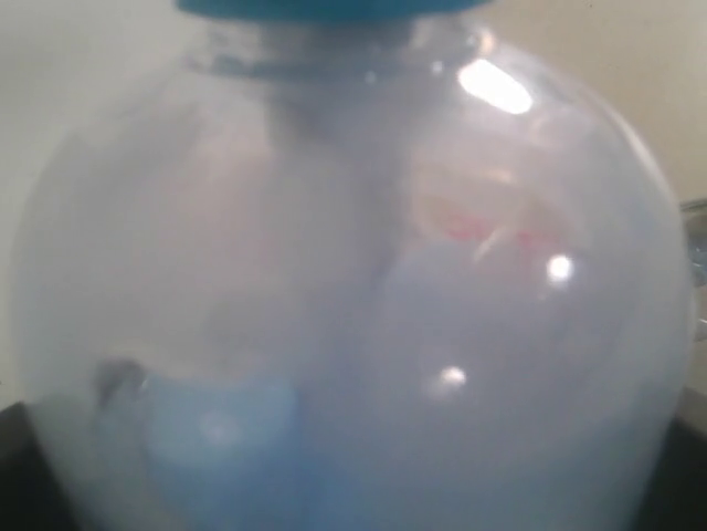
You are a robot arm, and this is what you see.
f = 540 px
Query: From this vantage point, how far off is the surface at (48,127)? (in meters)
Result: 0.329
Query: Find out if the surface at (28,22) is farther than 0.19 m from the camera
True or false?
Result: True
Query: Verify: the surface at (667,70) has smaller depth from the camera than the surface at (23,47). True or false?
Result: False
